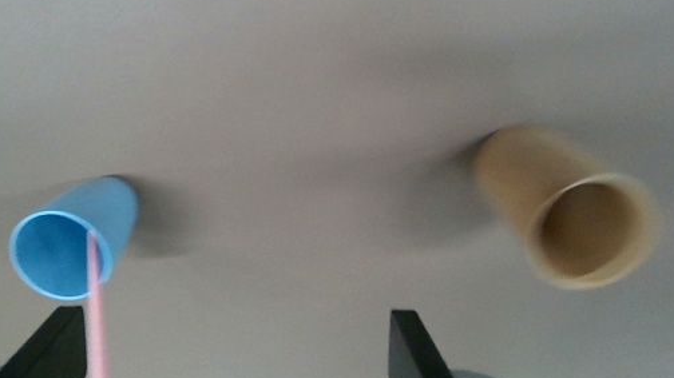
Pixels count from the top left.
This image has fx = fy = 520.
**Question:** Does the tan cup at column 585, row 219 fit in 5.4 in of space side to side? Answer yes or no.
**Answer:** Yes.

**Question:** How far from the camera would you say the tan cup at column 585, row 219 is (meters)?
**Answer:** 0.401 m.

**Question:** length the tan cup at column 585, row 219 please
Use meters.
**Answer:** 0.137 m.

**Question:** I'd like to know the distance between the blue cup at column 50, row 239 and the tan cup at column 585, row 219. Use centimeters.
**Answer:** 43.4 cm.

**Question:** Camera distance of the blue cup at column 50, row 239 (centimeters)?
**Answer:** 43.5 cm.

